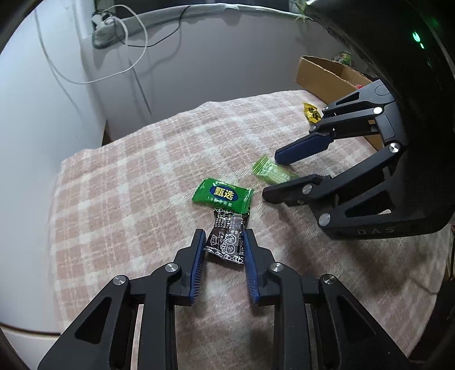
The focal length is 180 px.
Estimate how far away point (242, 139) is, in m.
0.177
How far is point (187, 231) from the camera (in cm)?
12.5
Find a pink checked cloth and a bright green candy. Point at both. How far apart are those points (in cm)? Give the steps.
Pink checked cloth: pixel (124, 212), depth ≈ 13.2 cm
Bright green candy: pixel (213, 193), depth ≈ 13.4 cm
Difference across the image ≈ 8.0 cm
Depth difference = 13.4 − 13.2 = 0.2 cm
Total distance = √(difference across the image² + depth difference²) = √(8.0² + 0.2²) = 8.0 cm
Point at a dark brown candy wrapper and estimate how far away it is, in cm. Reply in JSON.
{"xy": [225, 240], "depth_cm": 11.6}
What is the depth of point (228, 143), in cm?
17.5
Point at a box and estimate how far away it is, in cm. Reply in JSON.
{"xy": [329, 80], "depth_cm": 20.2}
